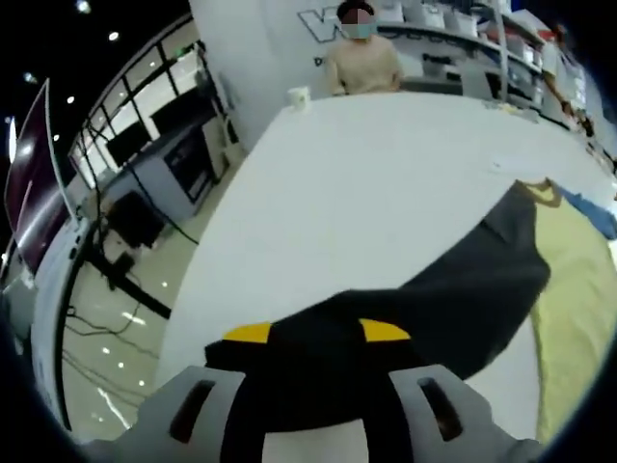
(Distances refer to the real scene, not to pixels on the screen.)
Based on this photo, what's the distance between the spot at pixel <438, 274> and the spot at pixel <347, 253>? Use a full sentence.
Answer: The actual distance between the spot at pixel <438, 274> and the spot at pixel <347, 253> is close to 9.1 centimetres.
Guess how far the spot at pixel <227, 73> is from the lens. Use a full sentence.
Answer: The spot at pixel <227, 73> is at a depth of 155.1 centimetres.
What distance separates the spot at pixel <458, 314> from the camera? Use a full sentence.
Answer: The depth of the spot at pixel <458, 314> is 12.3 centimetres.
I need to know which is nearer the camera, the spot at pixel <438, 274> or the spot at pixel <388, 342>. Use a full sentence.
Answer: Of the spot at pixel <438, 274> and the spot at pixel <388, 342>, the shallower in depth is the spot at pixel <388, 342>.
For this photo, is the spot at pixel <200, 325> or the spot at pixel <302, 175> closer to the camera? Use a full sentence.
Answer: Of the two, the spot at pixel <200, 325> and the spot at pixel <302, 175>, the one nearest the camera is the spot at pixel <200, 325>.
What's the camera's distance to the spot at pixel <347, 253>? Use a full sentence.
Answer: The spot at pixel <347, 253> sits 20.0 centimetres from the camera.
